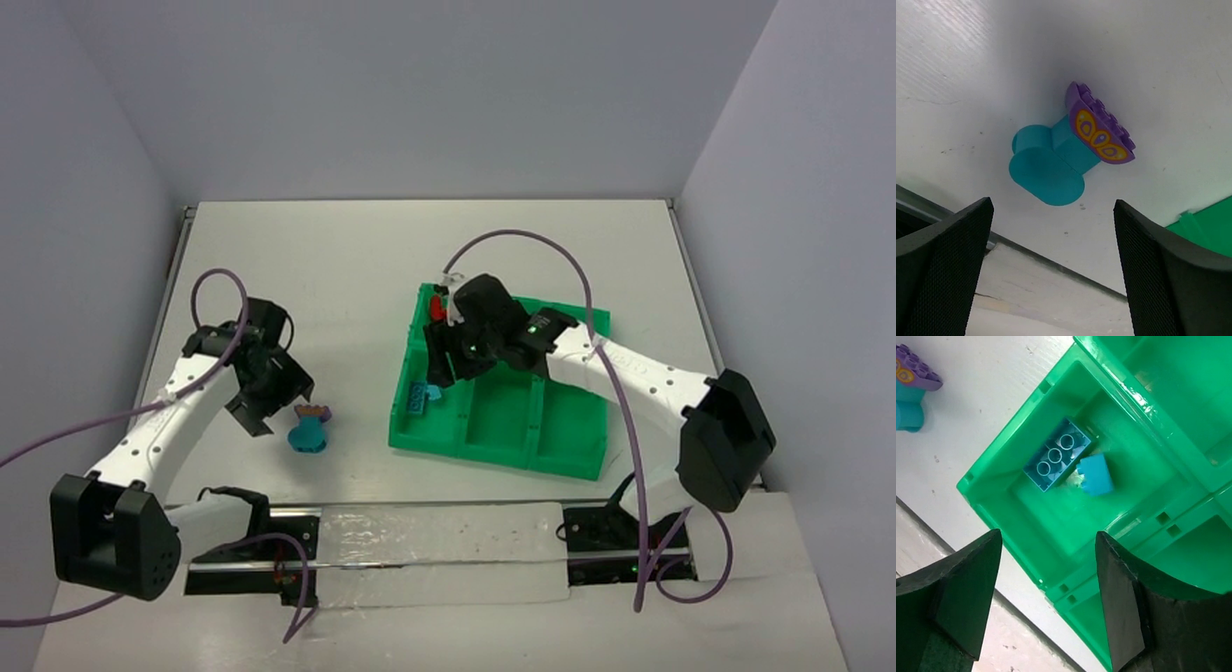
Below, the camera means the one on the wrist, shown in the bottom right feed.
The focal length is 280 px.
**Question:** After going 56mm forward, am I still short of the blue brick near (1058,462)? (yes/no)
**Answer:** yes

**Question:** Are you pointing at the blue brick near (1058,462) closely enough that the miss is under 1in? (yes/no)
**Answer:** no

